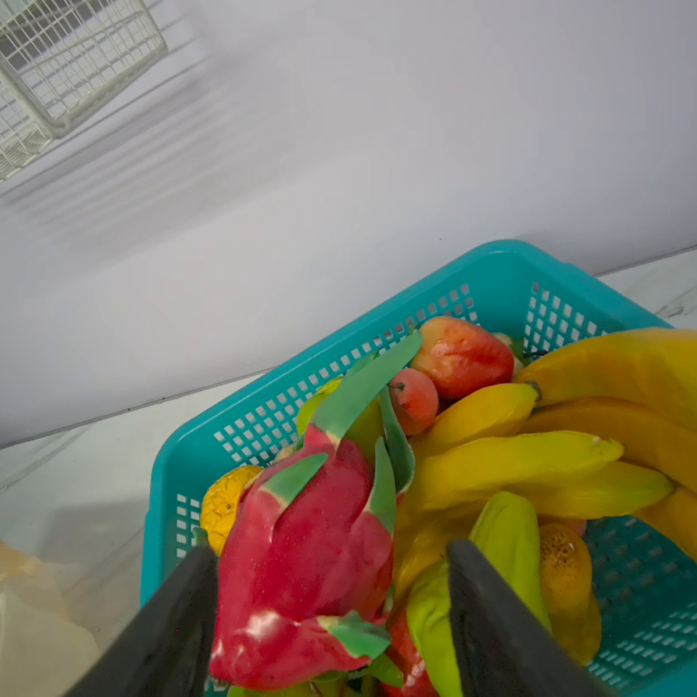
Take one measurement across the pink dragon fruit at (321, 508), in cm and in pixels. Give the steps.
Physical size: about 7.7 cm
Edges: (243, 498), (394, 519)
Apparent size = sqrt((394 - 243)^2 + (519 - 498)^2) = 152 px
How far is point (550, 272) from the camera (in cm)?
28.3
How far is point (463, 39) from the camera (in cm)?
28.2
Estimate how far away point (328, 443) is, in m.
0.220
